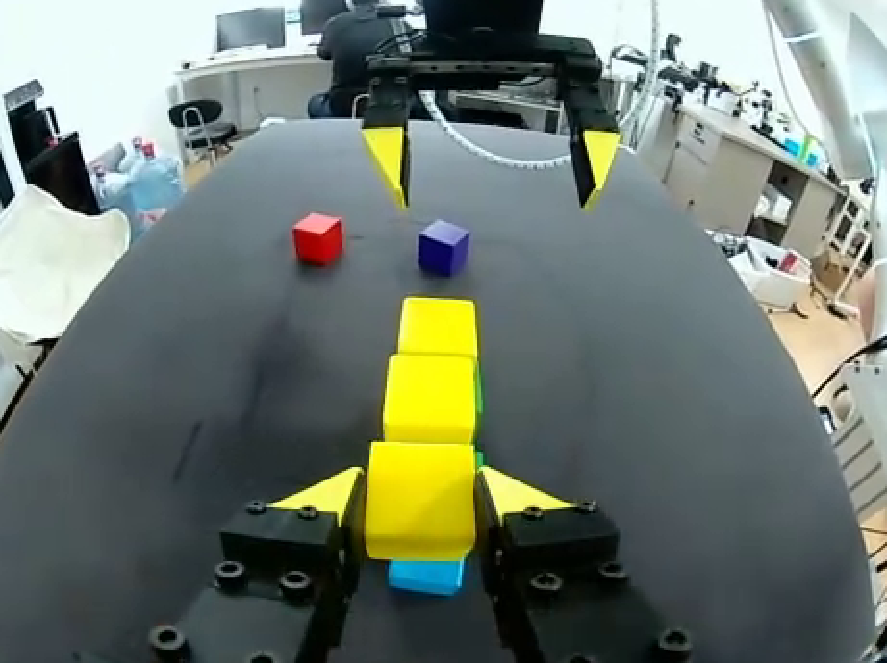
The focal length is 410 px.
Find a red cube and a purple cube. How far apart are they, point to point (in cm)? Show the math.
Red cube: at (320, 233), depth ≈ 31.6 cm
Purple cube: at (445, 243), depth ≈ 31.1 cm
Difference across the image ≈ 10.1 cm
Depth difference = 31.6 − 31.1 = 0.5 cm
Total distance = √(difference across the image² + depth difference²) = √(10.1² + 0.5²) = 10.1 cm
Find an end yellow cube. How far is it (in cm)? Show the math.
Pixel: (435, 325)
Edge pixels: (400, 324), (475, 329)
Size in pixels = √((475 − 400)² + (329 − 324)²) = 75 px
True size ≈ 3.0 cm
Distance from the camera = focal length × true size / size in pixels = 410 × 3.0 / 75 = 16.4 cm
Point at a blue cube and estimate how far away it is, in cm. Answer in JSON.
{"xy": [435, 579], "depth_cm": 14.0}
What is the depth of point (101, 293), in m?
0.30
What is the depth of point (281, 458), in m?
0.21
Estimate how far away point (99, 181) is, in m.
1.36
